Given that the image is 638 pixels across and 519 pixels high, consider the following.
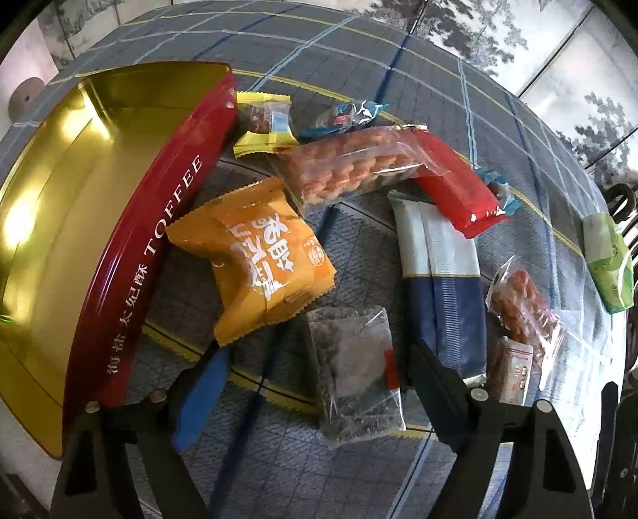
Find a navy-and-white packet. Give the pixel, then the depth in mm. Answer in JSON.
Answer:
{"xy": [441, 291], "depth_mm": 127}

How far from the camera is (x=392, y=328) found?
13.2 centimetres

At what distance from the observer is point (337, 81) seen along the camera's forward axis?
0.657 ft

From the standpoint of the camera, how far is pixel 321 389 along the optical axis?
0.096 meters

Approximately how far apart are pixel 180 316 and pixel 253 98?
0.497 ft

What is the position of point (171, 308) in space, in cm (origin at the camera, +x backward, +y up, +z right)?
(-11.6, -2.5, -7.7)

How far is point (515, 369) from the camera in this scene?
4.43 inches

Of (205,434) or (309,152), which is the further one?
(309,152)

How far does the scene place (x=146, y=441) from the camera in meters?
0.045

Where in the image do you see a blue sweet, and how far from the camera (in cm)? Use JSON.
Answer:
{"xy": [345, 116], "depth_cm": 14.8}

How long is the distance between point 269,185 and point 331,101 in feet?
0.395

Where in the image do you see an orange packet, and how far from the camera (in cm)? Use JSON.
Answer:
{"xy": [262, 257], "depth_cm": 9.9}

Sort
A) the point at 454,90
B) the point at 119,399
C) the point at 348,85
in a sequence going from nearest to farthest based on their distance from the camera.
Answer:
the point at 119,399, the point at 348,85, the point at 454,90

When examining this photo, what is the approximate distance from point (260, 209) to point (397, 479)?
16.6cm

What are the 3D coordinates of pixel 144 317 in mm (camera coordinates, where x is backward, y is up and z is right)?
(-110, -29, -93)

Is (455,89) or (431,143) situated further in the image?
(455,89)

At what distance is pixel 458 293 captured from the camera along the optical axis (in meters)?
0.129

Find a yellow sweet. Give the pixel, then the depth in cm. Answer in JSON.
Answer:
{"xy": [262, 120], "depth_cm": 14.0}

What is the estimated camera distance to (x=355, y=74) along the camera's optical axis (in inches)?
8.31

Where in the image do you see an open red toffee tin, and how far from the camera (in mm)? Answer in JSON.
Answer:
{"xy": [155, 249], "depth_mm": 107}

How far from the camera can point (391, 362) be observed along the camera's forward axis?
0.101 meters

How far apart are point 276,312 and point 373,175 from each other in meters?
0.093
